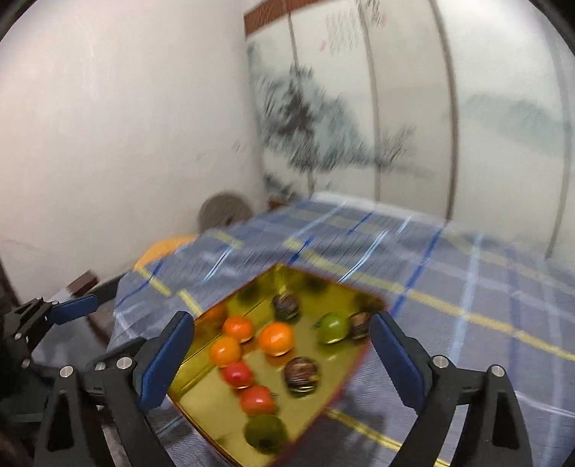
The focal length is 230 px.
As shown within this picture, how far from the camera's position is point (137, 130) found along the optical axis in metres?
1.19

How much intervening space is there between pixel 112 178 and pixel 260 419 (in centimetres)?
158.7

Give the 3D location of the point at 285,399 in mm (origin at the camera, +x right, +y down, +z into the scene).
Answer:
(0, 170, 195)

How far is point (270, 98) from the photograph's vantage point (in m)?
1.49

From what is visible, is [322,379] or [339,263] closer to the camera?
[322,379]

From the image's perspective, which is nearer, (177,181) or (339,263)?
(339,263)

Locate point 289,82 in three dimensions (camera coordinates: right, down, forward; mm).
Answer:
(22, -997, 1306)

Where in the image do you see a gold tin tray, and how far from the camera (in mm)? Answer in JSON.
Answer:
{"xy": [207, 404], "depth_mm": 189}

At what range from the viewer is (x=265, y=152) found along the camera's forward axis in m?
1.76

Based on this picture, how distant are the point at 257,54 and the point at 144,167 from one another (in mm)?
1169

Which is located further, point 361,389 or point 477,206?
point 477,206

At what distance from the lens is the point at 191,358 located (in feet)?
0.80

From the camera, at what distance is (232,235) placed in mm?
569

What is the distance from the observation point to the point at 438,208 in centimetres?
82.2

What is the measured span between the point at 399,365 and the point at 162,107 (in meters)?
1.73

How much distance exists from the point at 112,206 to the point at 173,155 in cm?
54.1

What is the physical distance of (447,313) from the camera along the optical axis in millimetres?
265

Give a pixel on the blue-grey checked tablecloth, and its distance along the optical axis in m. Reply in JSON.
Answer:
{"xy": [472, 294], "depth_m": 0.285}

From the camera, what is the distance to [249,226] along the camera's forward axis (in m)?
0.61
